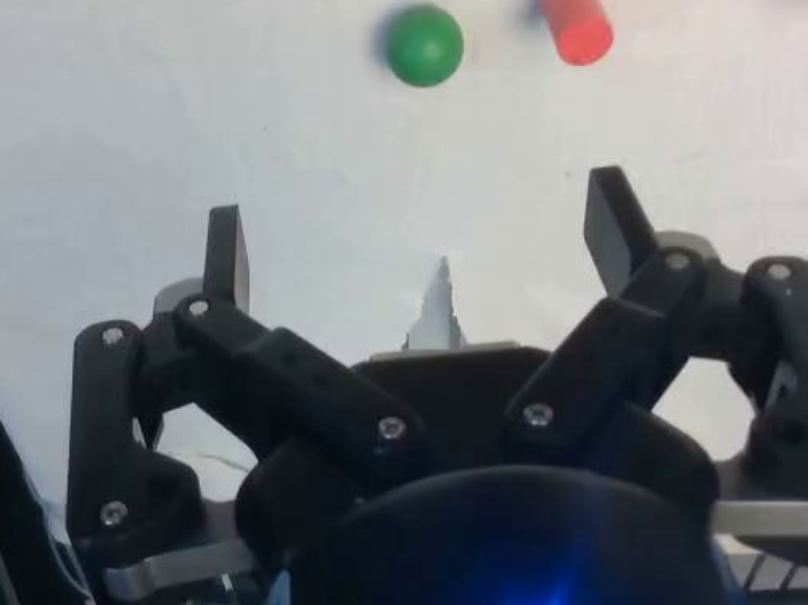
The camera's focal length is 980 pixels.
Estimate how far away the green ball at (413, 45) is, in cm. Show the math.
True span ≈ 4.1 cm
Edge pixels: (387, 45), (462, 45)
Span in the image = 462 − 387 = 75 px
Depth = focal length × true span ÷ span in the image = 980 × 4.1 ÷ 75 = 53.6 cm
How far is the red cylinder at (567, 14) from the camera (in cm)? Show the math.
True span ≈ 2.7 cm
Edge pixels: (547, 22), (598, 3)
Span in the image = √((598 − 547)² + (22 − 3)²) = 54 px
Depth = focal length × true span ÷ span in the image = 980 × 2.7 ÷ 54 = 49.0 cm
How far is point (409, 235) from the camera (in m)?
0.682
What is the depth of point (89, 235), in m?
0.684
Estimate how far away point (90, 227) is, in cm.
67.9
